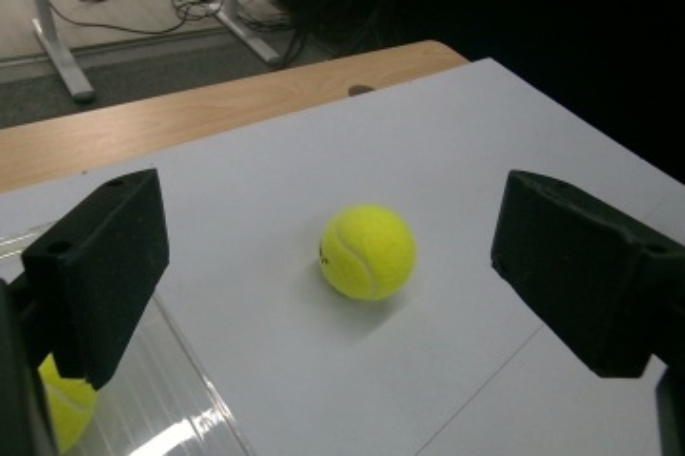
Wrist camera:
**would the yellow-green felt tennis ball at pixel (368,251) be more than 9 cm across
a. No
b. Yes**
a. No

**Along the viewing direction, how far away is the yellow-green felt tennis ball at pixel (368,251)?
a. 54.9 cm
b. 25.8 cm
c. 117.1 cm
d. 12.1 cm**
b. 25.8 cm

